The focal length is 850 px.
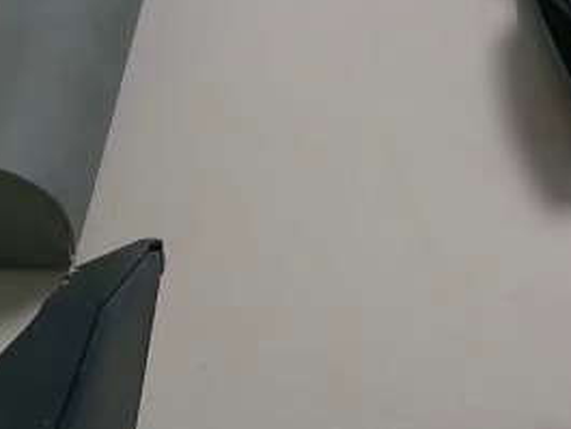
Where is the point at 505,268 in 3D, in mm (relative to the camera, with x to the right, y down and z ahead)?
(43, 11, 163)

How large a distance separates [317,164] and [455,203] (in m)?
0.030

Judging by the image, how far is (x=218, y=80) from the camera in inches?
7.87

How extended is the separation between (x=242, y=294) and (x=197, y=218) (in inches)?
0.84

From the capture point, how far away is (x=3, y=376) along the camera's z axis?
8.9 cm

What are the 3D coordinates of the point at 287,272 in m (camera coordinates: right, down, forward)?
(0.000, 0.011, 0.162)

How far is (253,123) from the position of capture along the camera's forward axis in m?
0.190

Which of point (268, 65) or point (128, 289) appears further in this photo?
point (268, 65)

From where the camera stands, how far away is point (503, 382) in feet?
0.479

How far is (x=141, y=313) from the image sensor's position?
0.380 feet

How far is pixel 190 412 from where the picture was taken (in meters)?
0.143

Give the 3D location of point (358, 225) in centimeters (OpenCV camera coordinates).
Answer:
(1.5, 0.2, 17.0)

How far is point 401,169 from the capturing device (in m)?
0.181

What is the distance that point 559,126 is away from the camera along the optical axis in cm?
19.0

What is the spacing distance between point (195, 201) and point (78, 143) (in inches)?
1.04

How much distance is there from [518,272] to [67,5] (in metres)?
0.105

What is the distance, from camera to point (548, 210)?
17.3 centimetres

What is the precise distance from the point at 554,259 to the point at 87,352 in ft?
0.339
